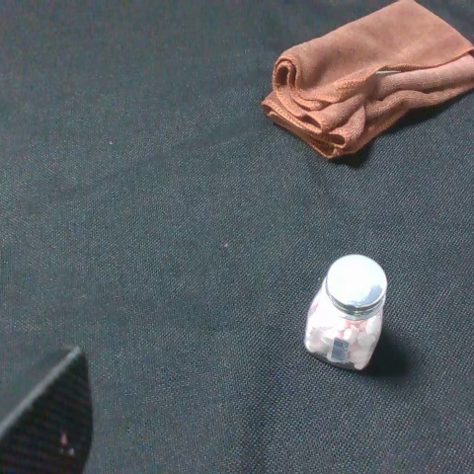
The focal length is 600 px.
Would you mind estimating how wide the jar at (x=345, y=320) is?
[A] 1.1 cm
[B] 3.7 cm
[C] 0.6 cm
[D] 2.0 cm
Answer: B
